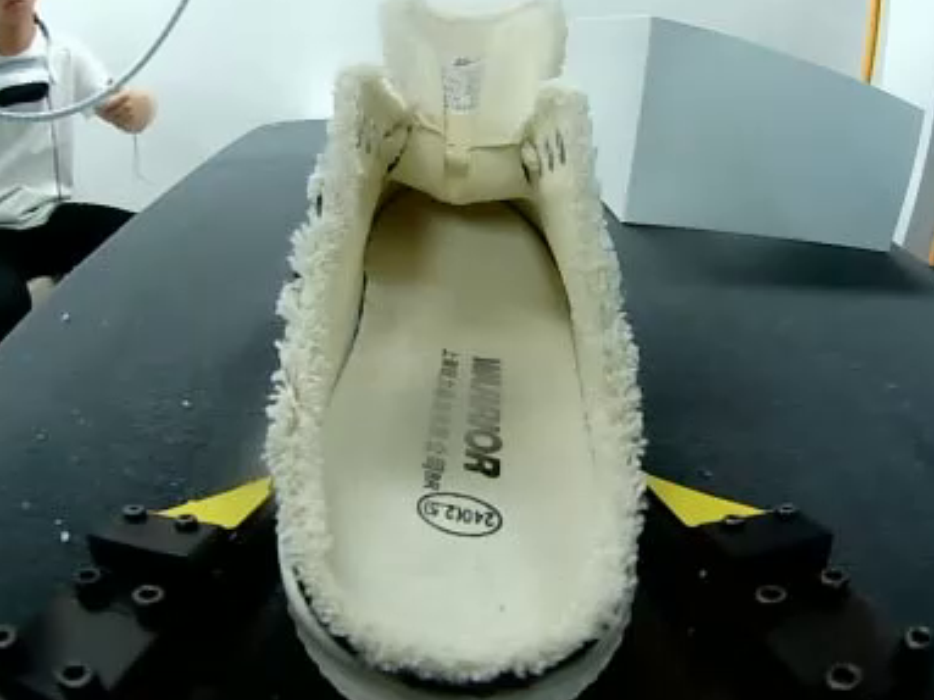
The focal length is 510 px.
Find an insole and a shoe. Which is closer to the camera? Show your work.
Insole: at (469, 523), depth ≈ 9.2 cm
Shoe: at (452, 437), depth ≈ 11.5 cm
Depths: 9.2 < 11.5
Closer: insole
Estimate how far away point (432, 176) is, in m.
0.17
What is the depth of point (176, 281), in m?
0.23
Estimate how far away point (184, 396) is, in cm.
15.9
